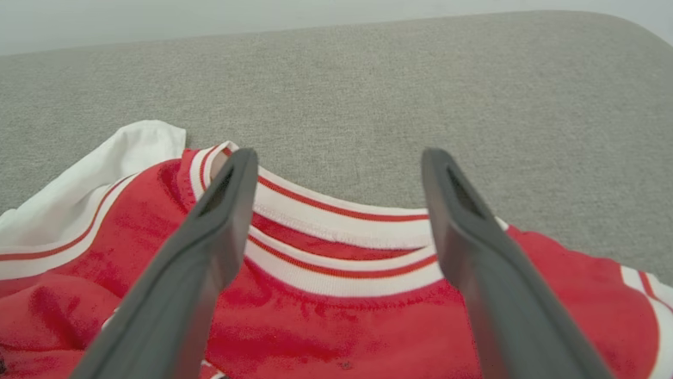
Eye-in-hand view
Between the spot at (661, 12) and the spot at (334, 258), the lens is nearest to the spot at (334, 258).
Of the two, the collar near (343, 235) and the spot at (386, 7), the one nearest the camera is the collar near (343, 235).
Of the spot at (399, 164) and the spot at (232, 327), the one nearer the lens is the spot at (232, 327).
